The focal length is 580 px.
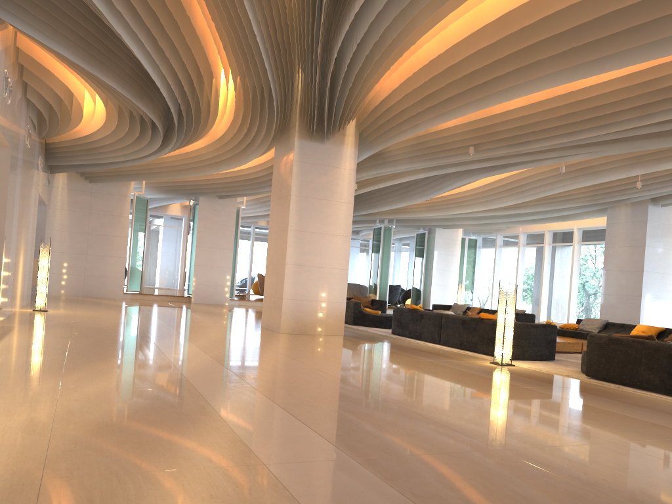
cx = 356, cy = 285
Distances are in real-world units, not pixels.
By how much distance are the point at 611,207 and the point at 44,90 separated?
1329 cm

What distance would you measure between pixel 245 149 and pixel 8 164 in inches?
197

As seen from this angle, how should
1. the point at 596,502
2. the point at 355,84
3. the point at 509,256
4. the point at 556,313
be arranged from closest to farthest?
1. the point at 596,502
2. the point at 355,84
3. the point at 556,313
4. the point at 509,256

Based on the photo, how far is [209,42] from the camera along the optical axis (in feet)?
26.3

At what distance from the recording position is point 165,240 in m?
26.1

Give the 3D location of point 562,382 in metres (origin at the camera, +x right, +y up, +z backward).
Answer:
(2.44, -1.15, -6.91)

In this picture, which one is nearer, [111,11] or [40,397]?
[40,397]

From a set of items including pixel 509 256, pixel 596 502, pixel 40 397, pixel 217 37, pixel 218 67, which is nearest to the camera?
pixel 596 502

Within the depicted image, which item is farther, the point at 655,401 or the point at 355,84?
the point at 355,84

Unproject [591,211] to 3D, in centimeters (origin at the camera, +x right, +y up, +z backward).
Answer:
(683, 215, -1689)

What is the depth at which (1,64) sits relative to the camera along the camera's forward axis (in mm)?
7203

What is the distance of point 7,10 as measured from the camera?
626 cm

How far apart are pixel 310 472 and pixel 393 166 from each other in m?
10.3

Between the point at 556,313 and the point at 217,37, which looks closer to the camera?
the point at 217,37

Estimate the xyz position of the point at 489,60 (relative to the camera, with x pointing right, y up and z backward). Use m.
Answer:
(1.61, 2.71, -7.00)

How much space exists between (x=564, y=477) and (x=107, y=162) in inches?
542

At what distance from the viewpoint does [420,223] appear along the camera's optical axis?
73.3 ft

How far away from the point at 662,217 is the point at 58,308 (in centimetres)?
1437

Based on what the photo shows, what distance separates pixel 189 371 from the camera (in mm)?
5617

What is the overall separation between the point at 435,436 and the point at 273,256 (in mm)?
7758

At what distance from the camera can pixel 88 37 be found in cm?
727

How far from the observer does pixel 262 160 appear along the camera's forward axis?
48.6 ft

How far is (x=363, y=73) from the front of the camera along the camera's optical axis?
793 cm
